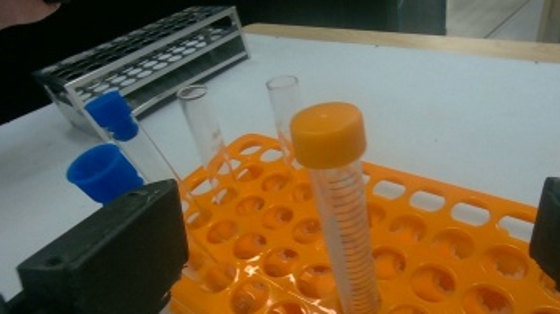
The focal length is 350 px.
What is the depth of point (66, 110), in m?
0.419
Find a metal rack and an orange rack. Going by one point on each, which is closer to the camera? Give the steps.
Metal rack: pixel (144, 50), depth ≈ 41.5 cm
Orange rack: pixel (441, 306), depth ≈ 13.8 cm
Depths: 13.8 < 41.5
Closer: orange rack
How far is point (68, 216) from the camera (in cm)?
31.4
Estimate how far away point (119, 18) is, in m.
0.772
